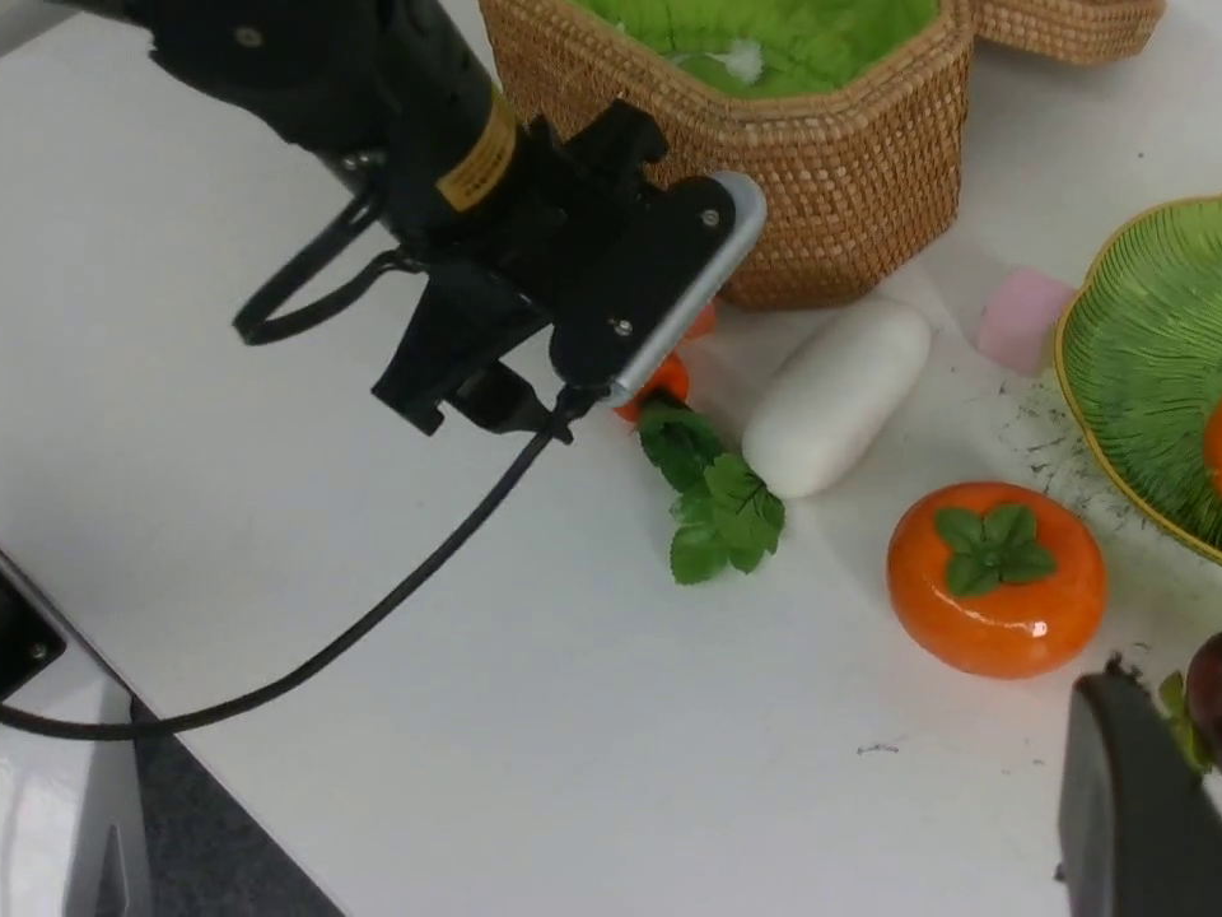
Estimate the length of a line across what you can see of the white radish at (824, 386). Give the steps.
Physical size ≈ 5.5 cm
Edge pixels: (787, 359), (881, 428)
Size in pixels = √((881 − 787)² + (428 − 359)²) = 117 px
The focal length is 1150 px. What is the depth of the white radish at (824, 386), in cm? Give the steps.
Distance from the camera = focal length × physical size / size in pixels = 1150 × 5.5 / 117 = 54.1 cm
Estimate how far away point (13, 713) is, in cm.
51.0
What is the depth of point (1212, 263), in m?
0.589
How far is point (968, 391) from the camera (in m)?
0.574
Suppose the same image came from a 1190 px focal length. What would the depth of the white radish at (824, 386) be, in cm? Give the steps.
Distance from the camera = focal length × physical size / size in pixels = 1190 × 5.5 / 117 = 55.9 cm
